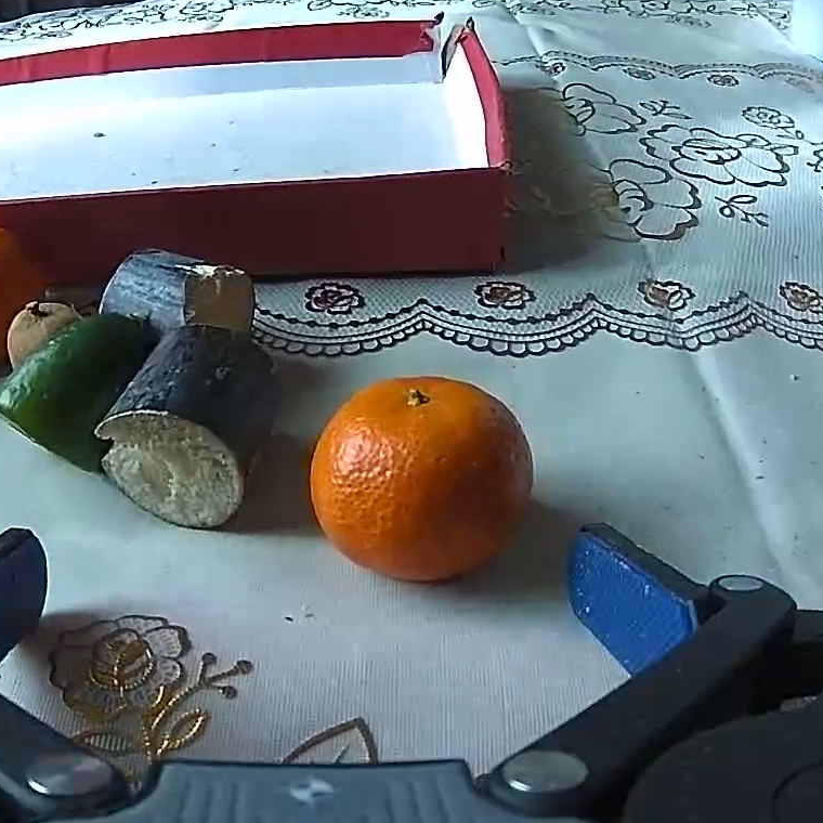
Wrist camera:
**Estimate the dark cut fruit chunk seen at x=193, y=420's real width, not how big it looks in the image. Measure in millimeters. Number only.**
31

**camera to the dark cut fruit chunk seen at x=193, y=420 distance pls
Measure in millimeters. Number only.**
162

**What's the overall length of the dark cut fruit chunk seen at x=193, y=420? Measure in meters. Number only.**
0.045

